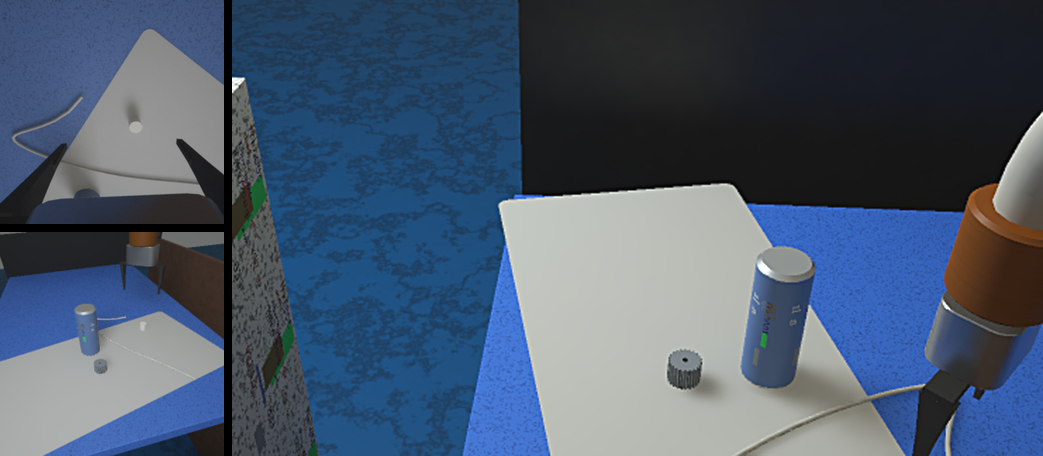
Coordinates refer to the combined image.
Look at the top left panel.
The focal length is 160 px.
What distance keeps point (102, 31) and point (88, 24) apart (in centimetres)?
2.0

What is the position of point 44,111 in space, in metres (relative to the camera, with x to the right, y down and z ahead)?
(-0.106, 0.000, 0.263)

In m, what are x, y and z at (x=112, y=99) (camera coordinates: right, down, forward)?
(0.001, -0.020, 0.251)

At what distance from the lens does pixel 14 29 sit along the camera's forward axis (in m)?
0.220

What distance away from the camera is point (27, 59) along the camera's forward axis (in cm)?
23.4

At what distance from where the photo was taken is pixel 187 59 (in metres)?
0.225

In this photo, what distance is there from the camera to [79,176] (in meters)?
0.310

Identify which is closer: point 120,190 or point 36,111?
point 36,111

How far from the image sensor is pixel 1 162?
11.93 inches

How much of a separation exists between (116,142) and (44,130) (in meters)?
0.123

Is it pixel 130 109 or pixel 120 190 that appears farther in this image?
pixel 120 190

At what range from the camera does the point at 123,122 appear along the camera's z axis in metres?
0.265

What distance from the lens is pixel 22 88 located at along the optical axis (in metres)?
0.250

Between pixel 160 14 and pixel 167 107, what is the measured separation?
0.429 ft

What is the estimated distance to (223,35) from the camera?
21.2 centimetres

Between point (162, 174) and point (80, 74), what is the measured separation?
0.234 m

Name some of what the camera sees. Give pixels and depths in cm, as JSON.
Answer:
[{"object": "cap", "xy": [135, 124], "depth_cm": 24.2}]
